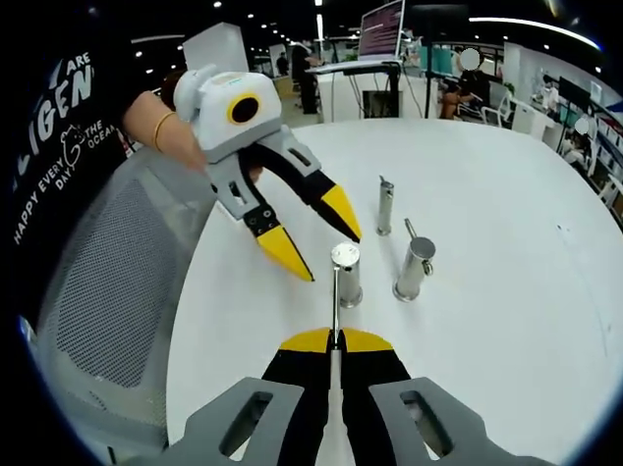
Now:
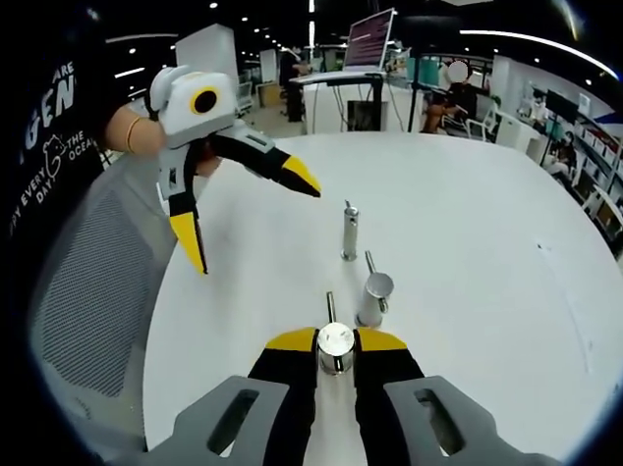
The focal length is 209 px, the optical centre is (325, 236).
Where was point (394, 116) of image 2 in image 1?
[412, 103]
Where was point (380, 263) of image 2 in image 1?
hidden
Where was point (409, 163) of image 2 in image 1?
[431, 147]
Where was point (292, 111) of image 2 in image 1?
[306, 104]
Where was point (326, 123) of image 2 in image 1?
[345, 112]
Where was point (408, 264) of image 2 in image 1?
[439, 239]
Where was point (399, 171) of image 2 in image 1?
[423, 154]
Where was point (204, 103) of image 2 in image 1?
moved
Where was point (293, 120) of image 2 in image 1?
[308, 112]
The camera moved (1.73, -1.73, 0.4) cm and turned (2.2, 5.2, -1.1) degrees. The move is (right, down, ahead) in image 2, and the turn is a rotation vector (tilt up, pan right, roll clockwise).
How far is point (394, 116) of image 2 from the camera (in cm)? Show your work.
Match in image 1: (412, 103)
Lens distortion: too large to triangulate
Estimated depth ≈ 168.8 cm
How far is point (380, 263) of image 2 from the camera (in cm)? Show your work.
Match in image 1: hidden, so can't triangulate
Estimated depth ≈ 22.4 cm
